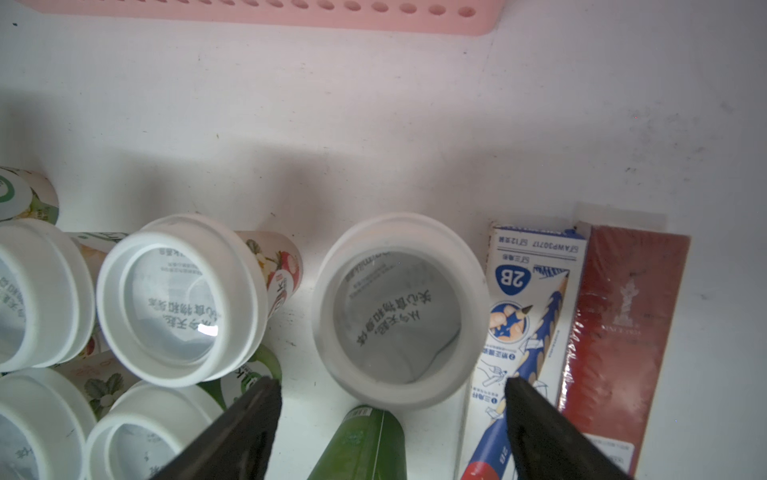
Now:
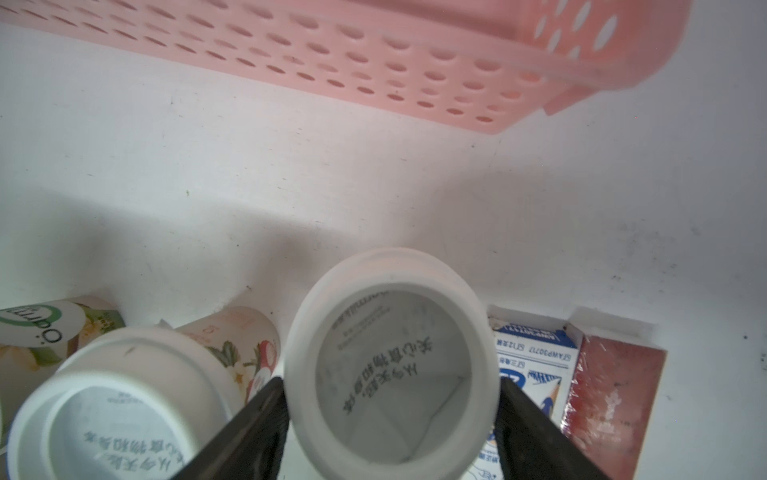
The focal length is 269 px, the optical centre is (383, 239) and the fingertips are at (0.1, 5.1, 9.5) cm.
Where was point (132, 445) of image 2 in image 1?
[181, 307]
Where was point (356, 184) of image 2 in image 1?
[357, 107]
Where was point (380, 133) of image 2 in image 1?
[375, 55]
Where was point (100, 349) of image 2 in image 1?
[153, 224]
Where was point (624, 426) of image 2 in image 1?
[644, 319]
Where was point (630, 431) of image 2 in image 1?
[651, 323]
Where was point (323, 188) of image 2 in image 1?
[328, 115]
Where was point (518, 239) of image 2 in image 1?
[518, 140]
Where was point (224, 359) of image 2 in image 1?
[249, 247]
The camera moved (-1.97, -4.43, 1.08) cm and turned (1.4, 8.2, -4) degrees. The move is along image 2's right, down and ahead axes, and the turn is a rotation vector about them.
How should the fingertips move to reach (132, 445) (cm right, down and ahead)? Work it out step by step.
Match in image 1: (181, 307)
Lens distortion: small
Without the rotation = (181, 307) rotated by (-1.4, -8.2, 4) degrees = (106, 306)
Shift in y = 306 - 445 = -139 px
Pixels from centre = 306 - 239 = 67 px
Depth = (focal length * move down - pixels from centre * move ahead) / shift = (269 * (-4.43) - 67 * 1.08) / (-139) = (-1191.67 - 72.36) / (-139) = -1264.03 / (-139) = 9.1 cm
Right of the camera ≈ -8.5 cm
Down from the camera ≈ 6.5 cm
Offset = (right, down, depth) - fingertips = (-8.5, 6.5, 9.1) - (0.1, 5.1, 9.5) = (-8.6, 1.4, -0.4) cm
Between the fingers? no
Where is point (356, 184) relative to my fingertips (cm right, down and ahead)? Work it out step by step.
Match in image 1: (357, 107)
Lens distortion: small, but non-square pixels can throw off triangulation
Depth by eye ≈ 15.3 cm
Right of the camera ≈ -1.5 cm
Down from the camera ≈ -2.9 cm
Offset = (right, down, depth) - fingertips = (-1.5, -2.9, 15.3) - (0.1, 5.1, 9.5) = (-1.6, -8.0, 5.8) cm
Between the fingers? no
